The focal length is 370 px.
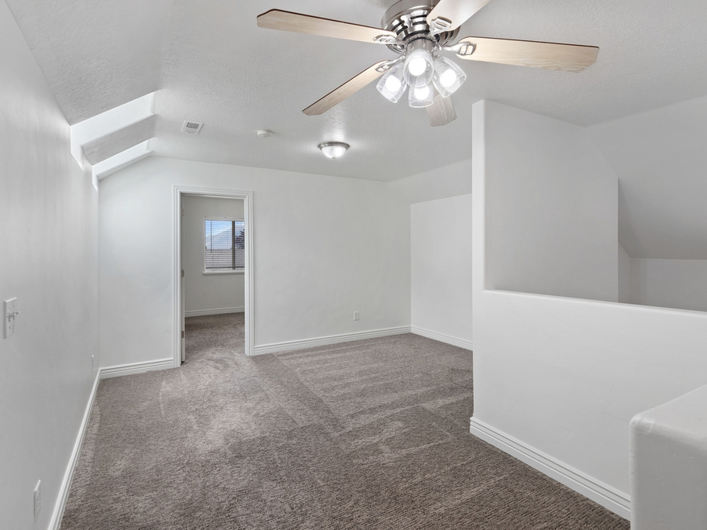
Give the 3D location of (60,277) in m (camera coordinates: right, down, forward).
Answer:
(-1.55, 0.06, 1.94)

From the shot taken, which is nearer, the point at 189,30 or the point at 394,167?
the point at 189,30

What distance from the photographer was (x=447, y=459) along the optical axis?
2.25 m

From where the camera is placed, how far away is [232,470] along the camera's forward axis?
213 centimetres

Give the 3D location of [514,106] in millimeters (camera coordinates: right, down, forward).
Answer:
(1116, -1103, 2627)

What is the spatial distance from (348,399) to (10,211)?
2.58 meters

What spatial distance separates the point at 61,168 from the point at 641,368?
3.07 meters

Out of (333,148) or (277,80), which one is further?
(333,148)

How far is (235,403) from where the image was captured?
3.09 meters

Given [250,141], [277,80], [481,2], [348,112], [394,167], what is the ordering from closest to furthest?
[481,2] → [277,80] → [348,112] → [250,141] → [394,167]

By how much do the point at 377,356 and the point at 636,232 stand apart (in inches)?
117

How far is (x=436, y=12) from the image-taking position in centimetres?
130

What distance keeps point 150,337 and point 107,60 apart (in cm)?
298

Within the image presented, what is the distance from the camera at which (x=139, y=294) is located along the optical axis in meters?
3.85

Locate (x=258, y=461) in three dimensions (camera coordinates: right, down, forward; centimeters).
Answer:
(-57, 118, 223)

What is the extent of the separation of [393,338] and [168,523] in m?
3.80

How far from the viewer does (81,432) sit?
243cm

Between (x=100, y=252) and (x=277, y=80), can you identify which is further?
(x=100, y=252)

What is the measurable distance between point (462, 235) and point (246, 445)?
3.45 meters

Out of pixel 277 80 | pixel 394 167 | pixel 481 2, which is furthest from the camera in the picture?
pixel 394 167

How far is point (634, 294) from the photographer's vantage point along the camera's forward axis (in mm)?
4267

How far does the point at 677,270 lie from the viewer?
395 cm

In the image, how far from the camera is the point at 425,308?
5397mm
